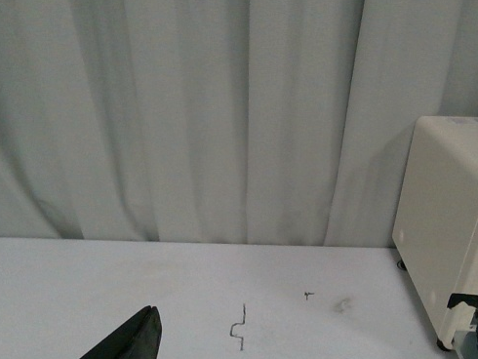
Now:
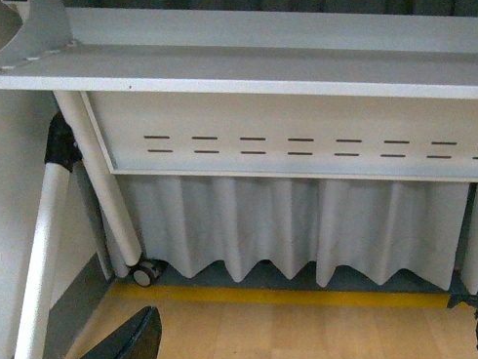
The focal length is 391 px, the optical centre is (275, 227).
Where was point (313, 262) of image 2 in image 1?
hidden
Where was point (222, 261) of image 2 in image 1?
hidden
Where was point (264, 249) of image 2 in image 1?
hidden
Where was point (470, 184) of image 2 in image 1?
hidden
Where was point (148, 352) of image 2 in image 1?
on the gripper
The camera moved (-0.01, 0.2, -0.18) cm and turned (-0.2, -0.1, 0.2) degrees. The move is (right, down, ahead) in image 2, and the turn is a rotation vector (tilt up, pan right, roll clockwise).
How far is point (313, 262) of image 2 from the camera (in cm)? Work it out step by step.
Same point in image 1: hidden, so can't triangulate
Depth by eye: about 98.1 cm
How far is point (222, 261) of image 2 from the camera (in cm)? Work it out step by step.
Same point in image 1: hidden, so can't triangulate
Depth by eye: about 100.3 cm
